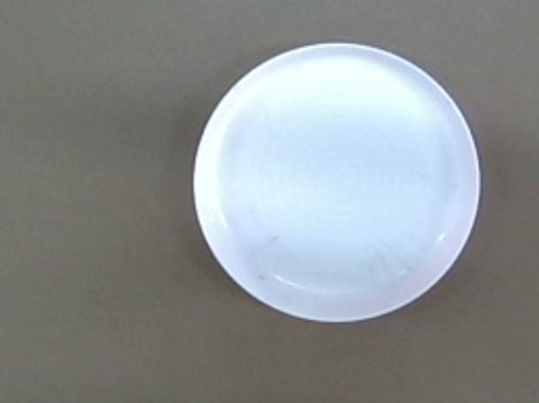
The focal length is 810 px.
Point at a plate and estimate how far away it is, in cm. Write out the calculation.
Position in the image: (336, 163)
Edge pixels: (194, 182), (479, 182)
Apparent span = 479 − 194 = 285 px
Physical span ≈ 18.5 cm
Depth = focal length × physical span ÷ apparent span = 810 × 18.5 ÷ 285 = 52.6 cm
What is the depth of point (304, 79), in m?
0.516
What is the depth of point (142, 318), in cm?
55.3
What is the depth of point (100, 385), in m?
0.561
